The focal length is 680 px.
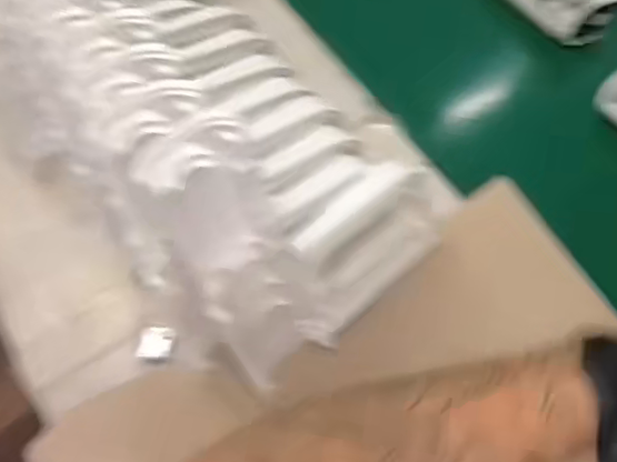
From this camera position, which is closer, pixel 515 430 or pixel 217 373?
pixel 515 430

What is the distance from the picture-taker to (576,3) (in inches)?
25.87

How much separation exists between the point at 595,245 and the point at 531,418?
0.329m

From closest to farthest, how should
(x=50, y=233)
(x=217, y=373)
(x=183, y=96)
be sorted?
(x=183, y=96) < (x=217, y=373) < (x=50, y=233)

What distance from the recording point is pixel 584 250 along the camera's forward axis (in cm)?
61.2

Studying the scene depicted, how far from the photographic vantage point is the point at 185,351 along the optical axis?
493 mm

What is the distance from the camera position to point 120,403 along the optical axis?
1.584 feet

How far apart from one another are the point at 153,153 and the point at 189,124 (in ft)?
0.083

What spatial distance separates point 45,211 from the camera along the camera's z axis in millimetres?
536

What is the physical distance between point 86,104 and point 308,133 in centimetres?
17.7

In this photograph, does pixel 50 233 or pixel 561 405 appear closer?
pixel 561 405

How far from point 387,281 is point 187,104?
21.7 centimetres

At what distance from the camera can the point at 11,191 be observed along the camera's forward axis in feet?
1.767

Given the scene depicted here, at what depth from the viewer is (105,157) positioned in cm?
35.0

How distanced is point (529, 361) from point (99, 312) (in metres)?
0.316

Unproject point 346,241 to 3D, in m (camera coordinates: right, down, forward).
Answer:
(0.027, 0.007, 0.461)

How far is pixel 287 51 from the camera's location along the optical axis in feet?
2.057

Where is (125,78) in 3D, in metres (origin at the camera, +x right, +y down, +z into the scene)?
(-0.099, -0.084, 0.375)

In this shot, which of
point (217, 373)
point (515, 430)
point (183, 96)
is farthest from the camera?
point (217, 373)

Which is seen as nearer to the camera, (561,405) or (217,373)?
(561,405)

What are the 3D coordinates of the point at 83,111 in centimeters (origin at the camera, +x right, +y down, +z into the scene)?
(-11.3, -6.1, 35.3)

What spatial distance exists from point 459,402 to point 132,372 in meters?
0.253

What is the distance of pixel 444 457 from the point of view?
32.2 centimetres
